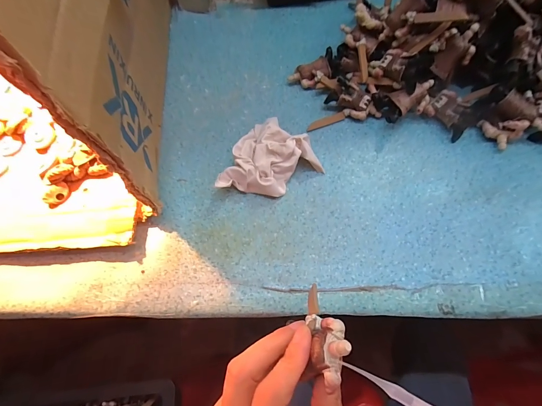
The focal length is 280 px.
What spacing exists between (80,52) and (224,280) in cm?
19.0

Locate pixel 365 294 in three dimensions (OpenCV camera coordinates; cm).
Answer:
(8.0, 7.7, 23.8)

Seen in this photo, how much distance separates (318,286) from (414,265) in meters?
0.09

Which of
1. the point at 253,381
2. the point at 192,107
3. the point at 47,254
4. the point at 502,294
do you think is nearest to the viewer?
the point at 253,381

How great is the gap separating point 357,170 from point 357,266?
3.85 inches

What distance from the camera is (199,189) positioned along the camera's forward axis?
0.937 ft

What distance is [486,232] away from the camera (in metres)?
0.25

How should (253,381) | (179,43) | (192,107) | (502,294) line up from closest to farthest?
(253,381), (502,294), (192,107), (179,43)

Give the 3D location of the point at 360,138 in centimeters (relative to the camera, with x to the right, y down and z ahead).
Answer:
(9.5, -6.9, 30.2)

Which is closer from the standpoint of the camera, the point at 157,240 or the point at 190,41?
the point at 157,240

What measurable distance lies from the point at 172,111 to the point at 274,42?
0.538ft

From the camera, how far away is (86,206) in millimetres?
269

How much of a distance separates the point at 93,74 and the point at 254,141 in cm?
14.1

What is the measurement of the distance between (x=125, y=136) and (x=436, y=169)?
285mm

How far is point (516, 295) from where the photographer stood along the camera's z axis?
232 millimetres

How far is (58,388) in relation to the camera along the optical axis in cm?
67.4

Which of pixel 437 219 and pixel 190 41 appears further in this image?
pixel 190 41

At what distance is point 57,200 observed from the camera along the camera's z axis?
272 mm

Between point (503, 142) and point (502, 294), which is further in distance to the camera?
point (503, 142)

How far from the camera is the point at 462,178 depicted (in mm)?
276

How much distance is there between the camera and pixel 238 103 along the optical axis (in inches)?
12.95

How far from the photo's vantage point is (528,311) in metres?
0.23

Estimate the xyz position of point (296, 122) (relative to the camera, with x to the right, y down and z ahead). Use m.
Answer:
(0.028, -0.090, 0.314)
